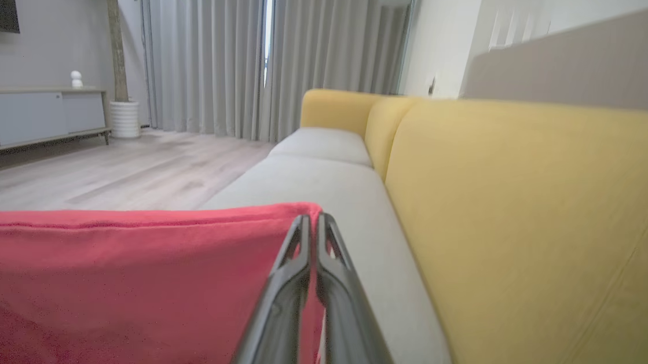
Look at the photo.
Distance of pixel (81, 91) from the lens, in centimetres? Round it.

~215 centimetres

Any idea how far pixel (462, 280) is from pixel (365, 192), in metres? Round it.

~0.51 metres

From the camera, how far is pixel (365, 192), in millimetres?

~930 millimetres

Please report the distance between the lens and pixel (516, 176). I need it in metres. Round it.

~0.38 metres

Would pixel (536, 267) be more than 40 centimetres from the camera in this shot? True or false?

false

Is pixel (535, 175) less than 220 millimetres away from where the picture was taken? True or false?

false

